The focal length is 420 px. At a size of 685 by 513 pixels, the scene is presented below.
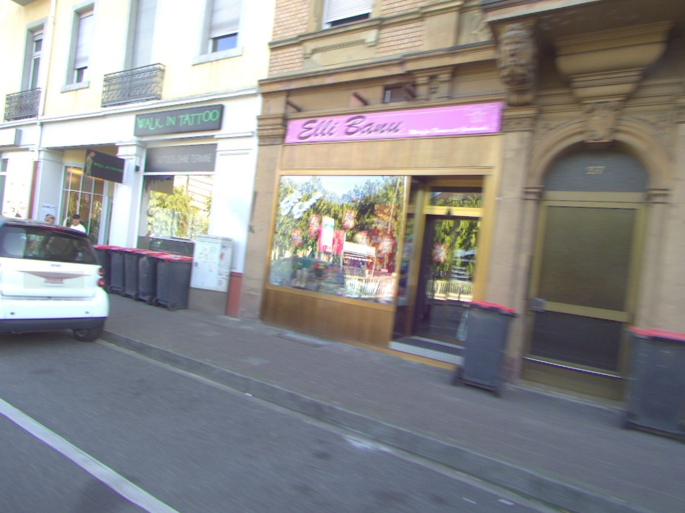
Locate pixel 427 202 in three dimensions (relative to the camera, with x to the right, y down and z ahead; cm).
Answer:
(142, -86, 709)

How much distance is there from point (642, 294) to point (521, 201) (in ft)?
6.00

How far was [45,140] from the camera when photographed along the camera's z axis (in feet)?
42.5

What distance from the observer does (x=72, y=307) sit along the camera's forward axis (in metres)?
5.47

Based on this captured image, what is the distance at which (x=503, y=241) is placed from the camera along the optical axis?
5.85 metres

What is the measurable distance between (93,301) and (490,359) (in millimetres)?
5298

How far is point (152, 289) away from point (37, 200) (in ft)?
24.1

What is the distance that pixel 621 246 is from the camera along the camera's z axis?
5487 millimetres

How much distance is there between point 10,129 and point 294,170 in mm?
12342

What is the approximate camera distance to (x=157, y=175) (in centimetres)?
1037

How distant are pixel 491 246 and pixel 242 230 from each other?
15.9ft

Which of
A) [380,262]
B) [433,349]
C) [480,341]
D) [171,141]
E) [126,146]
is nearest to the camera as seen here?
[480,341]

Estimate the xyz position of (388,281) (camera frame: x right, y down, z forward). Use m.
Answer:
(0.81, 0.43, 7.49)

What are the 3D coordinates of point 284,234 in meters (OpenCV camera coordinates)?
(-1.14, -0.41, 8.30)

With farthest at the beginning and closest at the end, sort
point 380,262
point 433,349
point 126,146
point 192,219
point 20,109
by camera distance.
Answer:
point 20,109, point 192,219, point 126,146, point 380,262, point 433,349

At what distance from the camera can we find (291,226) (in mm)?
8509

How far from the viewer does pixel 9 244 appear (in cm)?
502

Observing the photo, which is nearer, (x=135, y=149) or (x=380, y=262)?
(x=380, y=262)

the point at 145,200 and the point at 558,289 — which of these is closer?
the point at 558,289

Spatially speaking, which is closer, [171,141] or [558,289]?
[558,289]

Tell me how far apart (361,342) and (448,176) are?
283cm

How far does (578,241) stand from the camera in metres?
5.75

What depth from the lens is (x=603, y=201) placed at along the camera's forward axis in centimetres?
563
